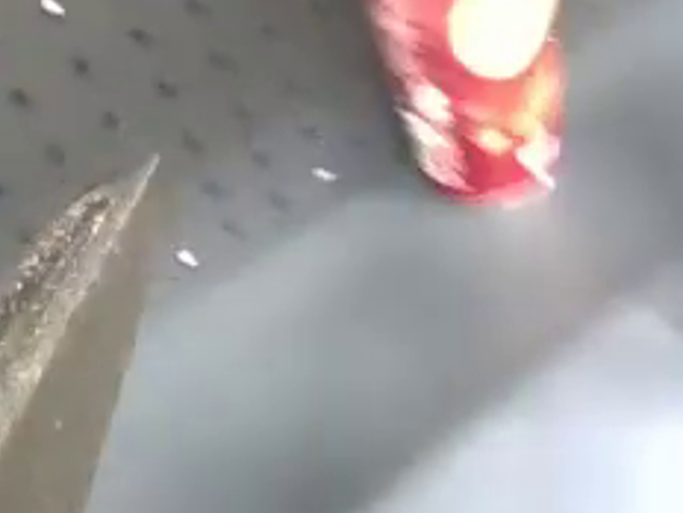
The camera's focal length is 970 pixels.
quick check: the surface at (551, 479) or the surface at (239, 420) closer to cam?
the surface at (551, 479)
quick check: the surface at (251, 225) or the surface at (525, 431) closer to cam?
the surface at (525, 431)
camera to the surface at (292, 346) distance pls
Answer in inches.
15.4 inches
Find out if the surface at (528, 160) is farther than 40 inches from the camera
True or false?
false
Quick one: depth of the surface at (281, 331), in inches?
15.7 inches
Distance of the surface at (528, 160) relative to the surface at (525, 431), in inches?
5.5 inches
How far do you reckon the surface at (251, 225) is from the surface at (292, 346), in inches?
2.9 inches
